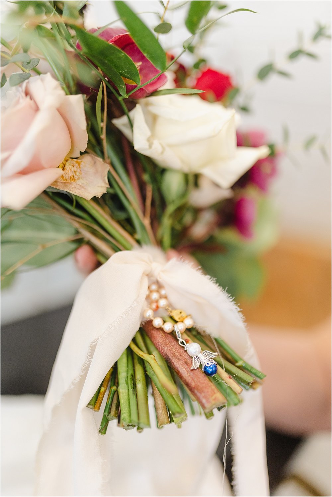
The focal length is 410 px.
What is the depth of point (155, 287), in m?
0.230
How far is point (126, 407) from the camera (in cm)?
19.0
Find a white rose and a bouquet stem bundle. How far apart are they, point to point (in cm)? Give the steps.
White rose: at (189, 137), depth ~ 22.0 cm
Bouquet stem bundle: at (169, 380), depth ~ 19.6 cm
Gap across the image ~ 12.4 cm
Depth gap = 22.0 - 19.6 = 2.4 cm
Straight-line distance = sqrt(gap across the image**2 + depth gap**2) = sqrt(12.4**2 + 2.4**2) = 12.6 cm
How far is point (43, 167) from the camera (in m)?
0.183
